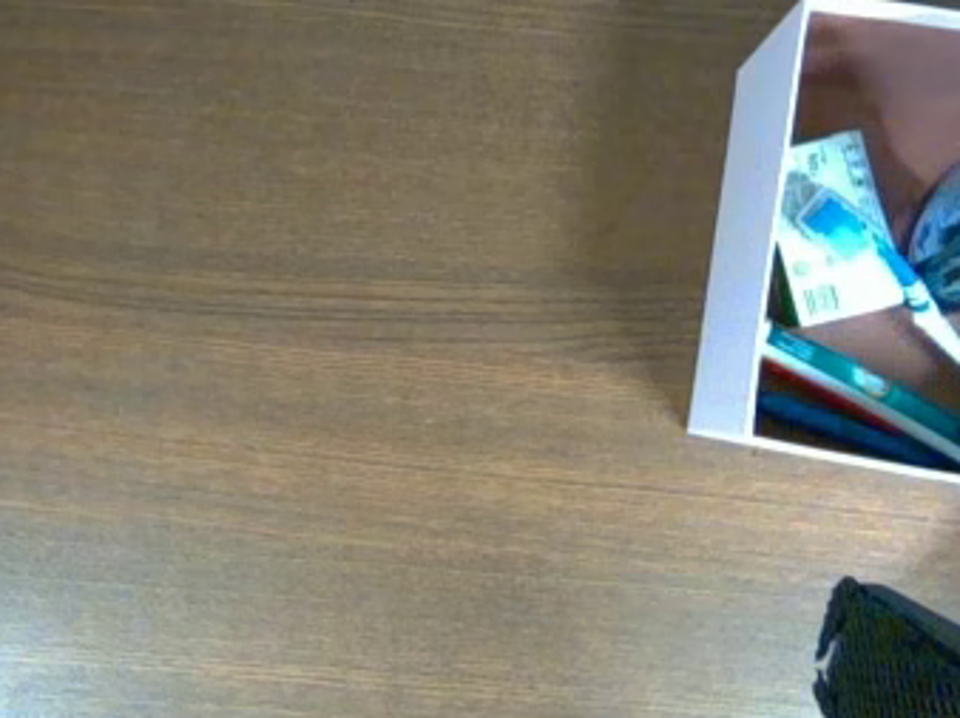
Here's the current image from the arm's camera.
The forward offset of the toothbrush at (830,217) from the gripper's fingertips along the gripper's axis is 33 cm.
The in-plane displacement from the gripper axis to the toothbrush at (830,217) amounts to 20 cm right and 7 cm down.
